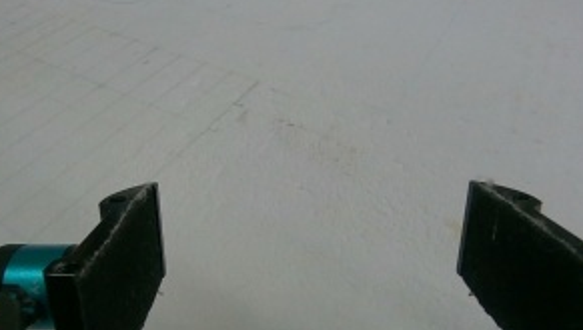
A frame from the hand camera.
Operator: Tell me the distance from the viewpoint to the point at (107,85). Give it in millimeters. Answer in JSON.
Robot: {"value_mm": 249}
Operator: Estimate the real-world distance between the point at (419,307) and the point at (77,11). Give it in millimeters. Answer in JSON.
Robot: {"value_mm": 310}
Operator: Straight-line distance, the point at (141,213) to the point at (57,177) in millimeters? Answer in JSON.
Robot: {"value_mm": 131}
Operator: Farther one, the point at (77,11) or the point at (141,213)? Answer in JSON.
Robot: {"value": "point at (77,11)"}
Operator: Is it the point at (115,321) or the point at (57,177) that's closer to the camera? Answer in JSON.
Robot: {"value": "point at (115,321)"}
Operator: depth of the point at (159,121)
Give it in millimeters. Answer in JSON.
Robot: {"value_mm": 226}
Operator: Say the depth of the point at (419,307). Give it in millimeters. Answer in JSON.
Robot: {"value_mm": 153}
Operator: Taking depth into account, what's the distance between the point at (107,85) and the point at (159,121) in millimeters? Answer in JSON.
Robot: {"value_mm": 50}
